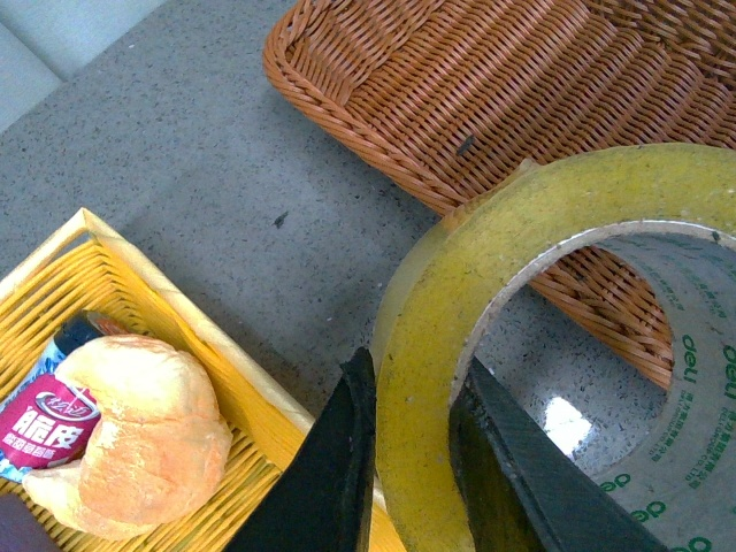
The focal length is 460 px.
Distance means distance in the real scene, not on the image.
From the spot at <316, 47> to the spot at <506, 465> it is 27 cm.
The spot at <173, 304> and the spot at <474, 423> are 17 cm apart.
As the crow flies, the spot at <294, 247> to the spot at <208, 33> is 19 cm.
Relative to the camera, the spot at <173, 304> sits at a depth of 21 cm.
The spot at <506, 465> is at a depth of 7 cm.
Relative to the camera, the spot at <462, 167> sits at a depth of 28 cm.
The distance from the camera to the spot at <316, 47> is 27 cm.
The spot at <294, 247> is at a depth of 29 cm.
